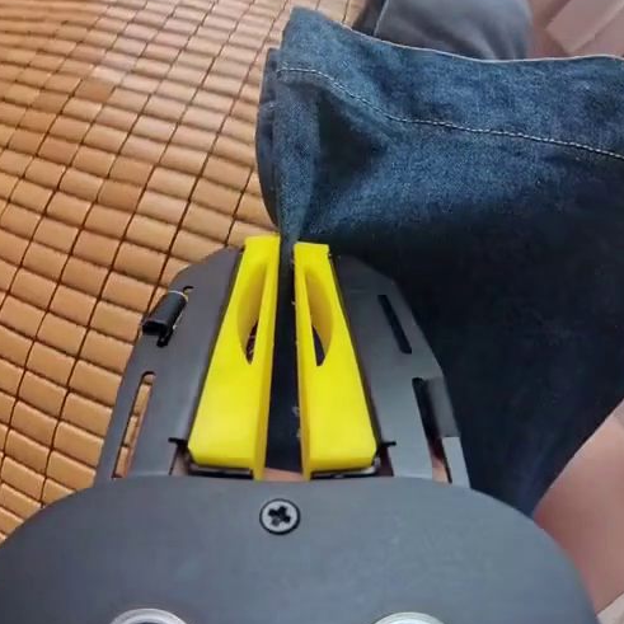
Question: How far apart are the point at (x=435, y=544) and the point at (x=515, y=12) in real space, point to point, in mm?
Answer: 572 millimetres

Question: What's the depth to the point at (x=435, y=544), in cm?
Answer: 5.0 centimetres

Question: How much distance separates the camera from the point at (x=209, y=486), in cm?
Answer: 5.6 centimetres

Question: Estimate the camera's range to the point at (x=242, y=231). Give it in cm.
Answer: 27.1 centimetres

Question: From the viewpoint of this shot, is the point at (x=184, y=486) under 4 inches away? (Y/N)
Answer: Y

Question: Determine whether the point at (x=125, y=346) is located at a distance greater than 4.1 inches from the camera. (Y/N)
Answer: Y

